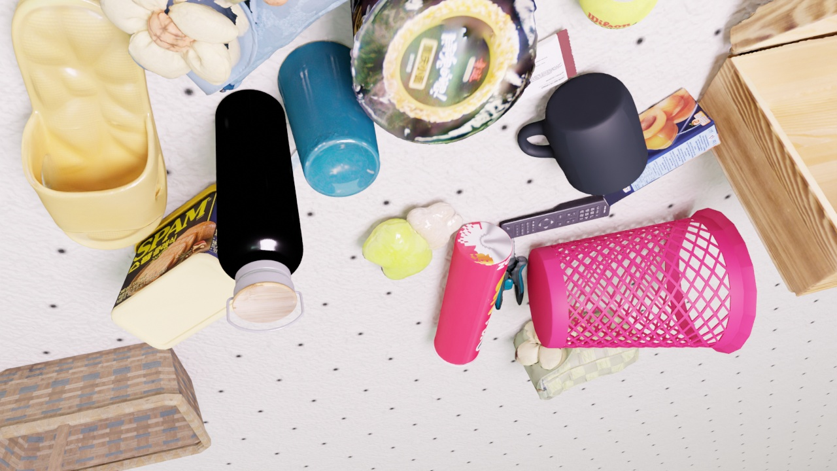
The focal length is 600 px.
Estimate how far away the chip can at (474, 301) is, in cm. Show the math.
Edges: (491, 223), (444, 360)
True size across the view: about 18.7 cm
Size in the image = sqrt((491 - 444)^2 + (360 - 223)^2) = 145 px
Distance from the camera = focal length * true size / size in the image = 600 * 18.7 / 145 = 77.4 cm
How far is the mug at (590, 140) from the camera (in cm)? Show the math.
Edges: (550, 95), (640, 175)
True size across the view: about 12.0 cm
Size in the image = sqrt((640 - 550)^2 + (175 - 95)^2) = 120 px
Distance from the camera = focal length * true size / size in the image = 600 * 12.0 / 120 = 60.0 cm
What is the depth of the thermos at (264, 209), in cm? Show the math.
Edges: (258, 90), (261, 330)
True size across the view: about 18.6 cm
Size in the image = sqrt((261 - 258)^2 + (330 - 90)^2) = 240 px
Distance from the camera = focal length * true size / size in the image = 600 * 18.6 / 240 = 46.5 cm
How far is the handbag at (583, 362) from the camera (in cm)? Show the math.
Edges: (518, 330), (635, 361)
True size across the view: about 18.0 cm
Size in the image = sqrt((635 - 518)^2 + (361 - 330)^2) = 121 px
Distance from the camera = focal length * true size / size in the image = 600 * 18.0 / 121 = 89.3 cm
